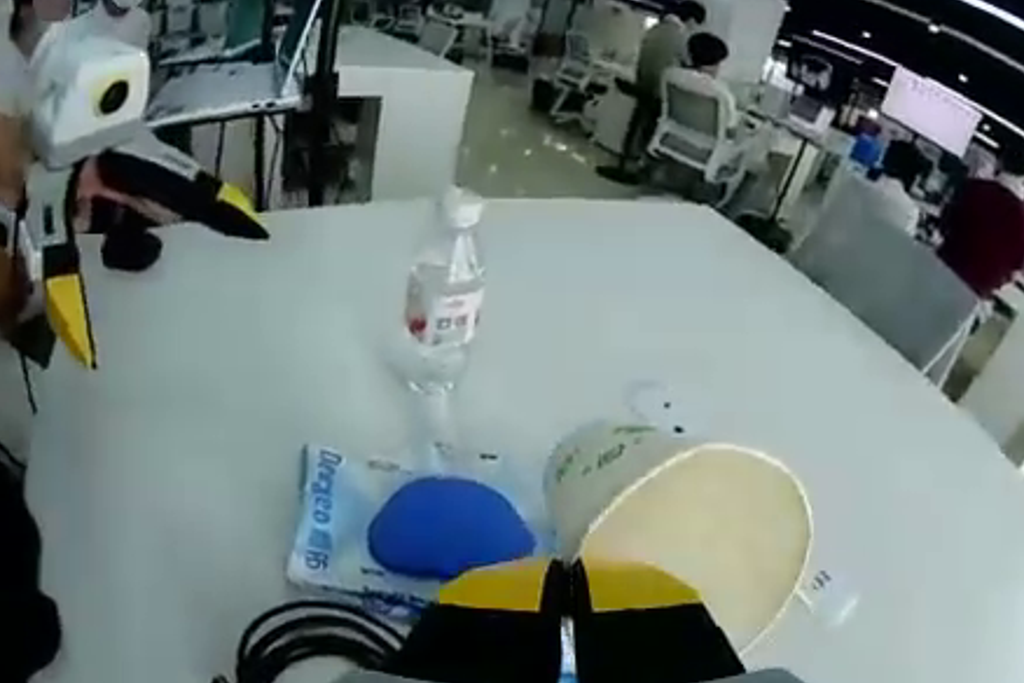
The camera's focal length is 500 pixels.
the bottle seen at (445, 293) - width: 0.059 m
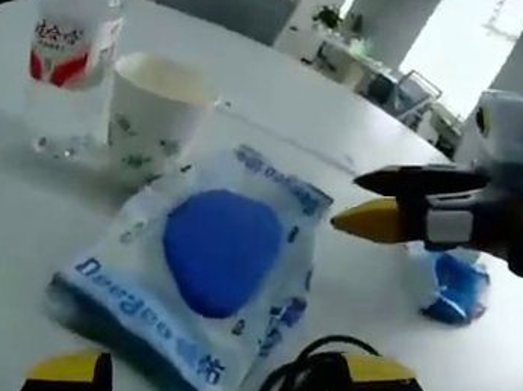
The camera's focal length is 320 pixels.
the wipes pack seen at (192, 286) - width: 0.127 m
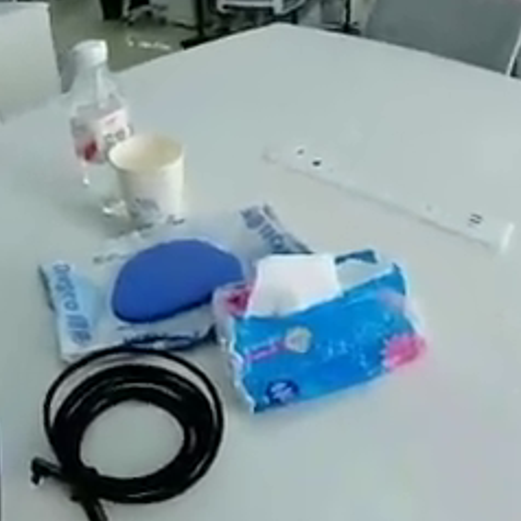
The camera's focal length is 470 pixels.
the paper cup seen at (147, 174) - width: 0.060 m
